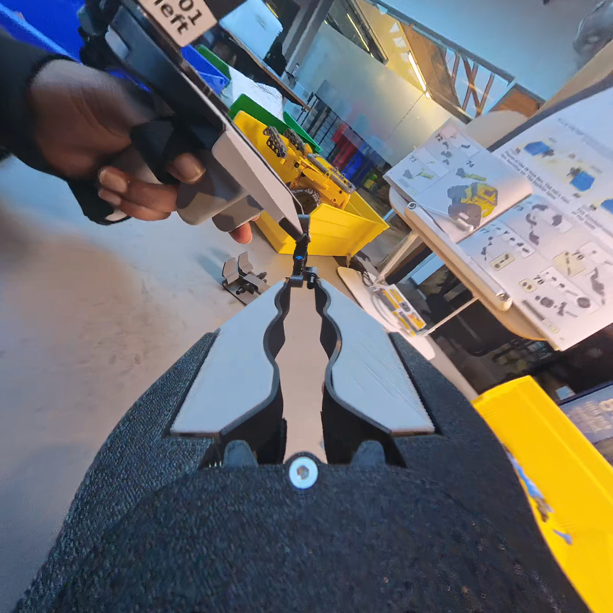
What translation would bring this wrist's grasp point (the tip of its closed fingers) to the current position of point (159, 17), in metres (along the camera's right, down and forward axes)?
(-0.090, -0.163, 0.005)

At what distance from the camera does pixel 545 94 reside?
2796 millimetres

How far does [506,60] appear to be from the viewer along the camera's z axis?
118.43 inches

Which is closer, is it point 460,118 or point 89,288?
point 89,288

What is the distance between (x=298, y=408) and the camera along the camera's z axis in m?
0.231

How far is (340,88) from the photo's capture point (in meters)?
4.577

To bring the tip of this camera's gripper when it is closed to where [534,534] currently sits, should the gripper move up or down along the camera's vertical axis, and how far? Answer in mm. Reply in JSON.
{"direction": "down", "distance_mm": 56}

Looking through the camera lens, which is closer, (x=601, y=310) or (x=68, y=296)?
(x=68, y=296)

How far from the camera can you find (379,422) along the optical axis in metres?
0.065

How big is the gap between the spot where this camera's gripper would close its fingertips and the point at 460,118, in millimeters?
4951

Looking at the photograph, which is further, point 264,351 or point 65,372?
point 65,372

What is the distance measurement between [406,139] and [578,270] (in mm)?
4512

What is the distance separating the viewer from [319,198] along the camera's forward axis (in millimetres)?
426

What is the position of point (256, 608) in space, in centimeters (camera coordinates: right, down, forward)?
(-0.7, 4.3, 3.7)

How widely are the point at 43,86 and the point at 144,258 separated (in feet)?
0.395

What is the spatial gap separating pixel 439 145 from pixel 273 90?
0.480 m

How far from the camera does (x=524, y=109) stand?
3027mm

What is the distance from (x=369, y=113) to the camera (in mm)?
4255

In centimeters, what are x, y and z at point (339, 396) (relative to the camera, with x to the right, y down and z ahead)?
(0.9, 2.5, 7.2)

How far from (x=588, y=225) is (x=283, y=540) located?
0.503 m

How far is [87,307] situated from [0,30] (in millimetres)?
155

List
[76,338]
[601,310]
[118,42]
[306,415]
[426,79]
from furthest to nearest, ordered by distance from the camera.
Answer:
[426,79] > [601,310] > [306,415] > [76,338] > [118,42]

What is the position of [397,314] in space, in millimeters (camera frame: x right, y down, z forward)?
(176, 15, 500)

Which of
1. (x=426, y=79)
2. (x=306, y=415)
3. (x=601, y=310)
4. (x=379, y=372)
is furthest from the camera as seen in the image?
(x=426, y=79)

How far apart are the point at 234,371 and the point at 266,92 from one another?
31.54 inches

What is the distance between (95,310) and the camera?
0.178 m

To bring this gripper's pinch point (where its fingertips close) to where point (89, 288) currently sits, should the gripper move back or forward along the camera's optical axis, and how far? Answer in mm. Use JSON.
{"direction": "forward", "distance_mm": 32}
